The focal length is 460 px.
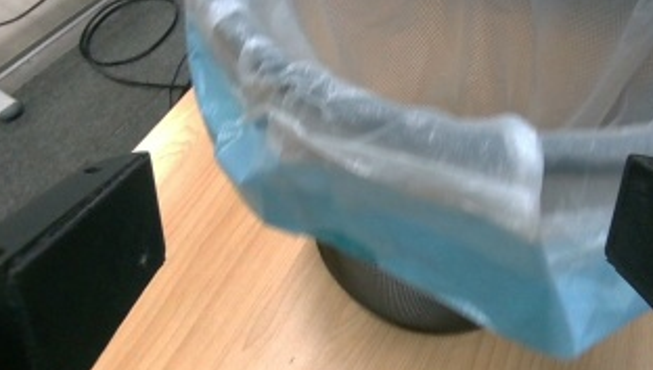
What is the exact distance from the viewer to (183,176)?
17.60 inches

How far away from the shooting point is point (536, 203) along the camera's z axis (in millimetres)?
100

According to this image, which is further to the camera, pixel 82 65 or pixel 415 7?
pixel 82 65

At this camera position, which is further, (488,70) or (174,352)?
(174,352)

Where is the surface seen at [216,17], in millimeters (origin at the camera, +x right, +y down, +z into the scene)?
(-33, -51, 140)

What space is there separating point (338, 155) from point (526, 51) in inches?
9.66

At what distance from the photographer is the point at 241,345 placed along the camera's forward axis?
1.170 ft

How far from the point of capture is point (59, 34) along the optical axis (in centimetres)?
161.7

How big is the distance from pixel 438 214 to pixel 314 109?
0.042m

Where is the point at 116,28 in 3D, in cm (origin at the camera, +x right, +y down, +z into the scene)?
(-72.4, -54.4, 160.4)

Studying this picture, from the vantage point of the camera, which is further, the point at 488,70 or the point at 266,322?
the point at 266,322

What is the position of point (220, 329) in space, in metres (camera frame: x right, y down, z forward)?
(-0.082, 0.114, 0.366)

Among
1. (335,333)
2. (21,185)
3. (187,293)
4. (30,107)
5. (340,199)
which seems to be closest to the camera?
(340,199)

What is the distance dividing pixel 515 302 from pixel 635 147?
0.047 m

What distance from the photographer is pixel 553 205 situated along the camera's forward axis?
4.29 inches

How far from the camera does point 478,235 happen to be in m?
0.108

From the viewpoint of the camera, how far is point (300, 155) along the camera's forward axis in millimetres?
123

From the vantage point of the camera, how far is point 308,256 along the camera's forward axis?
0.389 meters

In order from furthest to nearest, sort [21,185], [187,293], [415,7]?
[21,185] → [187,293] → [415,7]

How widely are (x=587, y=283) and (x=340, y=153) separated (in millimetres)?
71

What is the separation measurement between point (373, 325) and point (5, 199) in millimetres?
1276

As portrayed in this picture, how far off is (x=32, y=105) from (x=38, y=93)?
52mm

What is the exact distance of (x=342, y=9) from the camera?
293 mm
